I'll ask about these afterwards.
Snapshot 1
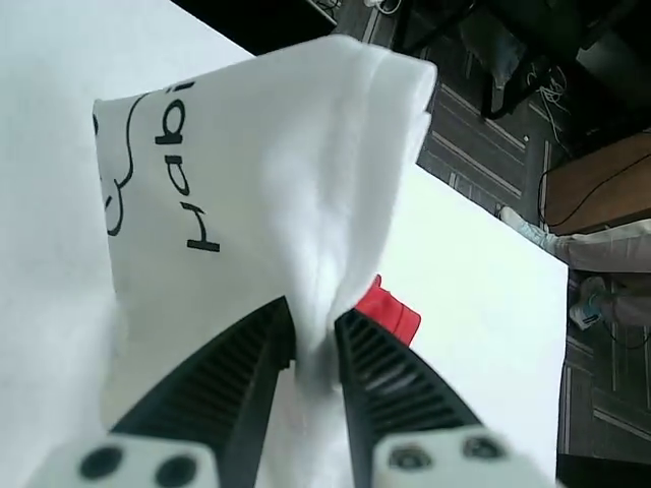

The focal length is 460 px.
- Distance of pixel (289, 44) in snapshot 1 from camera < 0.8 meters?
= Nope.
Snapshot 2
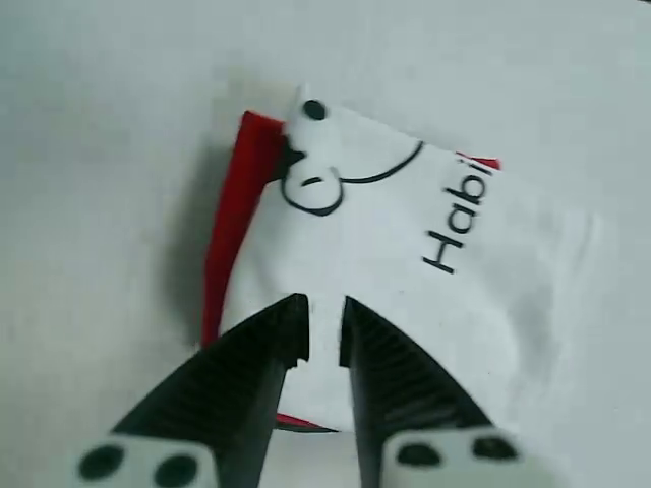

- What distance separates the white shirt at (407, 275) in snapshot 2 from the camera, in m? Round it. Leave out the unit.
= 0.2
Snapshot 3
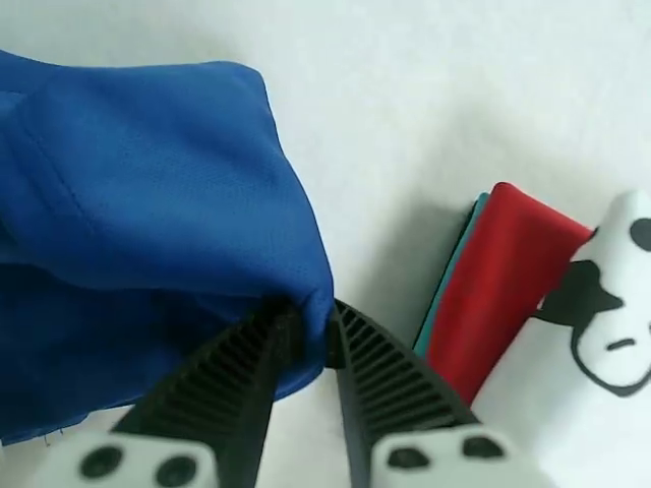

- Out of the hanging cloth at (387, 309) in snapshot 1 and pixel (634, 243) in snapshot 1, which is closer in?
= hanging cloth at (387, 309) in snapshot 1
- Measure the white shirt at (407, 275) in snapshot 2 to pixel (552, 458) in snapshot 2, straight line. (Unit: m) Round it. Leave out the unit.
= 0.2
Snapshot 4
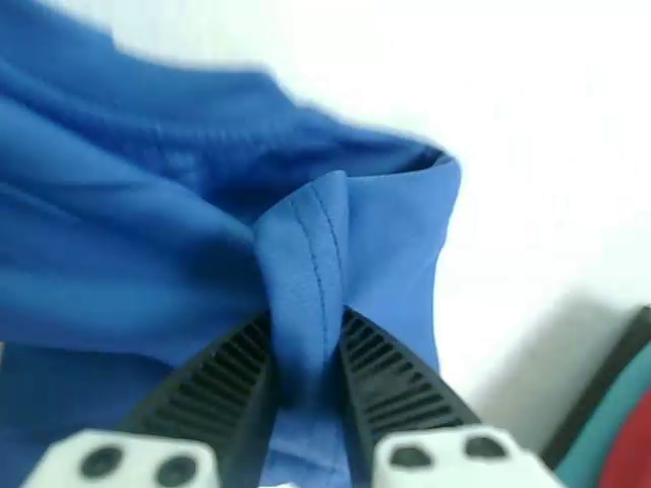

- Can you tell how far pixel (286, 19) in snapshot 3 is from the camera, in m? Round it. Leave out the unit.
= 0.2
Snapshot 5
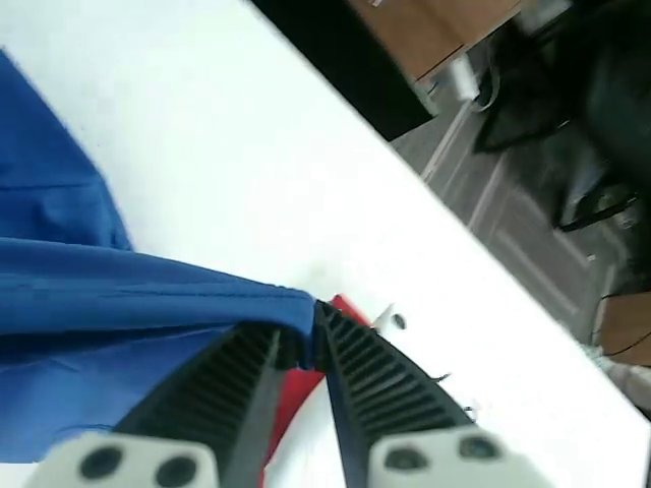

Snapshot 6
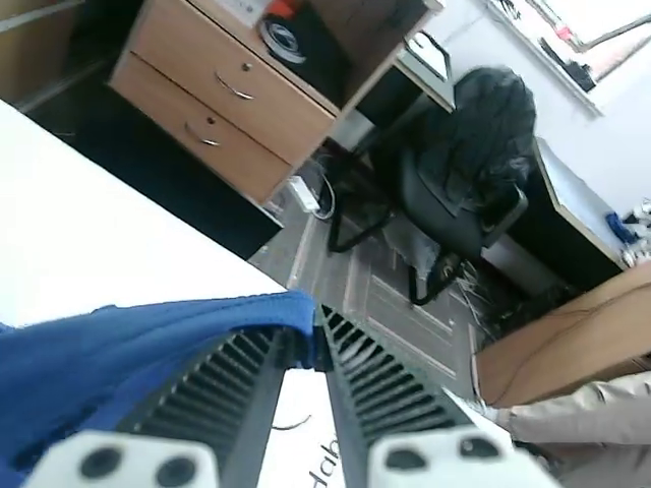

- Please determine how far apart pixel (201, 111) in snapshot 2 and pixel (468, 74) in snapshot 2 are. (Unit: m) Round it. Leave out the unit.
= 0.2
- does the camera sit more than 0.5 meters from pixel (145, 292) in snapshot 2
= Nope.
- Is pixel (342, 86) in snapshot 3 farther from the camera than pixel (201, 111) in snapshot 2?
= Nope.
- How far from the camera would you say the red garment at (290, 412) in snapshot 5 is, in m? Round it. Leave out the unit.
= 0.3
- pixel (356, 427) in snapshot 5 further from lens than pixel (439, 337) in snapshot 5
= Nope.
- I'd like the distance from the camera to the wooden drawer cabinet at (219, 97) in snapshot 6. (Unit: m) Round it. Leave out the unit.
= 1.2
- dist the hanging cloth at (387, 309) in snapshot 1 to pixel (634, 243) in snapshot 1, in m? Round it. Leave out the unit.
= 1.5
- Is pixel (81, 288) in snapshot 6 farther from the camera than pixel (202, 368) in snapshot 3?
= Yep.
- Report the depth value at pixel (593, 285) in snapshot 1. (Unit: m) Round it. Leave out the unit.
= 1.9
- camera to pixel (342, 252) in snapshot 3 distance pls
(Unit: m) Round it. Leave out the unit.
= 0.2
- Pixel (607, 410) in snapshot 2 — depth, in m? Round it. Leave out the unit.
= 0.3
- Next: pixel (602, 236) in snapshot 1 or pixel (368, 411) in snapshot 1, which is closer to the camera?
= pixel (368, 411) in snapshot 1
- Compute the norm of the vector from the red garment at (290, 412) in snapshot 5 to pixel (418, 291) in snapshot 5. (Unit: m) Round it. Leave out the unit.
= 0.2
